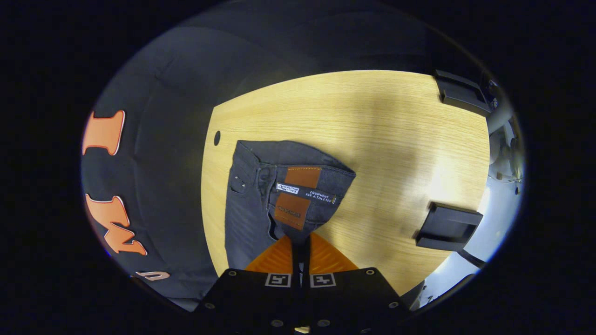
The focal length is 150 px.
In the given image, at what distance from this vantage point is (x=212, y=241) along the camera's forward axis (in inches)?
20.74

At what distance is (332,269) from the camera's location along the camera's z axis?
0.257 feet

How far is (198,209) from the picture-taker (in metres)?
0.551

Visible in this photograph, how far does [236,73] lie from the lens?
17.31 inches

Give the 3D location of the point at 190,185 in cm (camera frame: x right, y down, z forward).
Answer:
(-45.4, 6.9, 50.0)

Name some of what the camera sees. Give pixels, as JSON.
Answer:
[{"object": "waist", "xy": [298, 195]}, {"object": "jeans", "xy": [260, 199]}, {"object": "table", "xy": [396, 120]}]

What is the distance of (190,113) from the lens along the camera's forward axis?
1.365 feet

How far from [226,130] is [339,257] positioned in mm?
452

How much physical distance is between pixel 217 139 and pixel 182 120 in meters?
0.185

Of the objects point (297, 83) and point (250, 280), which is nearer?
point (250, 280)

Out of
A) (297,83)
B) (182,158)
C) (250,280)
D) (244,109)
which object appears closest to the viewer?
(250,280)

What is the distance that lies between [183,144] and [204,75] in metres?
0.324

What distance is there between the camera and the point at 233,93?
520 mm

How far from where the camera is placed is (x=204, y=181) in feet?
1.697

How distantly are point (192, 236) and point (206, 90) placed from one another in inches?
29.73

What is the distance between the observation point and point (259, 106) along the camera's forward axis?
30.0 cm

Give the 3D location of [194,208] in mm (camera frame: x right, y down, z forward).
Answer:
(-470, 191, 534)

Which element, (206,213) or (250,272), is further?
(206,213)
